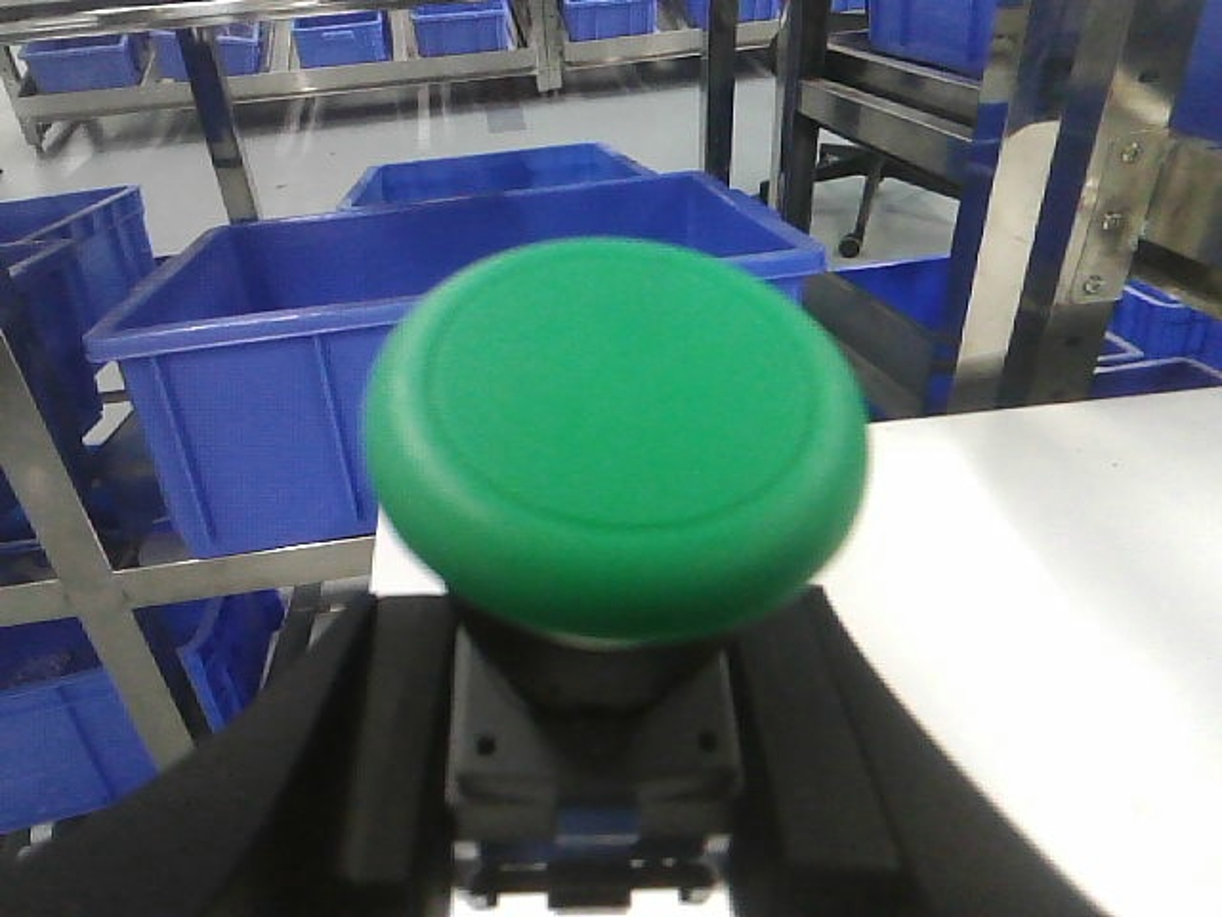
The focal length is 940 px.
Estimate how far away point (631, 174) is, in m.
1.072
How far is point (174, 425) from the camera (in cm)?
60.4
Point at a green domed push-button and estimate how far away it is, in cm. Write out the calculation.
Pixel: (617, 434)
Endpoints: (367, 442), (863, 442)
Apparent size = 863 − 367 = 496 px
True size ≈ 4.2 cm
Depth = focal length × true size ÷ apparent size = 940 × 4.2 ÷ 496 = 8.0 cm
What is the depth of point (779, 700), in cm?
9.1
